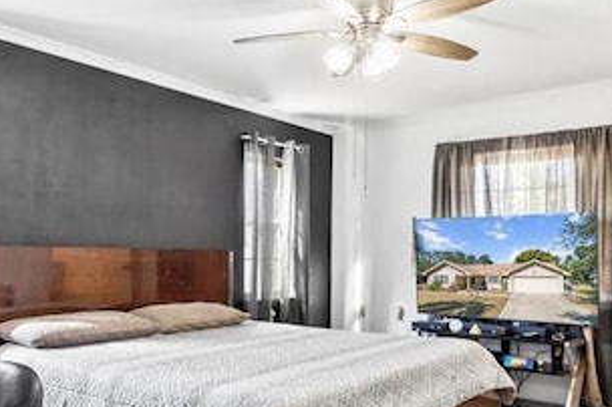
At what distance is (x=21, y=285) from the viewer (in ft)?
11.3

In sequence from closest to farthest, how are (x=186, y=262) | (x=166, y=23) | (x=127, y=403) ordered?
(x=127, y=403) → (x=166, y=23) → (x=186, y=262)

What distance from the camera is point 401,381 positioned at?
8.67 feet

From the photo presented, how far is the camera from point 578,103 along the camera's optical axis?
5.11 m

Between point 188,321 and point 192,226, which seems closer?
point 188,321

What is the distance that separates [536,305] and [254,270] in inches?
91.0

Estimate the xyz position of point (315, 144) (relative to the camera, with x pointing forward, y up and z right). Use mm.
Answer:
(6303, 597, 81)

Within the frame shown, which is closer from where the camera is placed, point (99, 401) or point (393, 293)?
point (99, 401)

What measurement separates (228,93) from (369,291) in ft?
8.21

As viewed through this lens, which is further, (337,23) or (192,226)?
(192,226)

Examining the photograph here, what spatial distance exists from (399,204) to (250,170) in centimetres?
169

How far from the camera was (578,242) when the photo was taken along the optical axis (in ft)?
15.1

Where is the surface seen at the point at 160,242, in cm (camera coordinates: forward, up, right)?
(451, -31, -113)

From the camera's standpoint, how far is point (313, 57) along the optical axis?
417cm

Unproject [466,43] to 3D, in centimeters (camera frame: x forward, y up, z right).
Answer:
(395, 100, 100)

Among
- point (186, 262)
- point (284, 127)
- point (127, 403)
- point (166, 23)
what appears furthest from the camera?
point (284, 127)

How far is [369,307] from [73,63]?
3684 millimetres

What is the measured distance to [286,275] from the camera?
18.2 feet

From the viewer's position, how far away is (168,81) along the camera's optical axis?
463 centimetres

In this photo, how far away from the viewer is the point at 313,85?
4850 mm

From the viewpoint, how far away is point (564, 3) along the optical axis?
332cm

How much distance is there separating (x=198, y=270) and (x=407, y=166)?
2.48 metres

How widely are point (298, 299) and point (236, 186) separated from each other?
4.09 feet
